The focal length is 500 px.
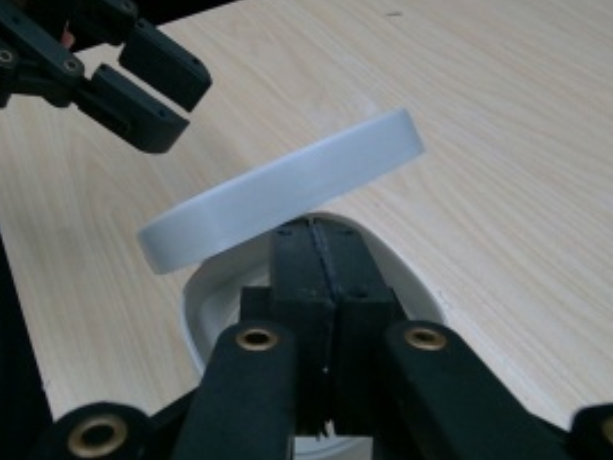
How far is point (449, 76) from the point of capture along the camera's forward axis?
0.410 meters

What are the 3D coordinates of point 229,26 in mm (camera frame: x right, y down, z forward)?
(-73, -192, 463)

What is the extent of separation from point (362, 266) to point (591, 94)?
1.258 feet

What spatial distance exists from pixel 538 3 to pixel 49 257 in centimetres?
48.1

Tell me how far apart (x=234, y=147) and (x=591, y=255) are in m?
0.234

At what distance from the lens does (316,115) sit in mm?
377

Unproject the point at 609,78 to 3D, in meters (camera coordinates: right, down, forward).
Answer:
(0.237, -0.119, 0.408)

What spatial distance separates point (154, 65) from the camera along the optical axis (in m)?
0.213

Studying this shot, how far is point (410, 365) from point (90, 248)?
0.271 m

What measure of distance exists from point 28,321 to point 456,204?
0.862 ft

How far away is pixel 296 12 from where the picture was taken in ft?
1.570

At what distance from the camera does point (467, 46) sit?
0.437 metres

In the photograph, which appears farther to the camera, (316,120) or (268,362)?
(316,120)

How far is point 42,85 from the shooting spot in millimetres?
171

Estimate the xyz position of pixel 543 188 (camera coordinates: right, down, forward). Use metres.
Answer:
(0.151, -0.027, 0.331)

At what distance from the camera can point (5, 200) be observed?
320 millimetres

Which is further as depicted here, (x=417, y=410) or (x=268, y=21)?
(x=268, y=21)

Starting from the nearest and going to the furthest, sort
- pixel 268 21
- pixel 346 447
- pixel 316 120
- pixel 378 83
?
pixel 346 447 < pixel 316 120 < pixel 378 83 < pixel 268 21

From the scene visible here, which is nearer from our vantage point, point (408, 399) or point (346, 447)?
point (408, 399)

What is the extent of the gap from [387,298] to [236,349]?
2.6 cm

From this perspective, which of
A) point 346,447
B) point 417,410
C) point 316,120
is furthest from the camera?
point 316,120

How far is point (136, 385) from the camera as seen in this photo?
242 mm

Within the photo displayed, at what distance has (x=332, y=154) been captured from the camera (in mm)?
96
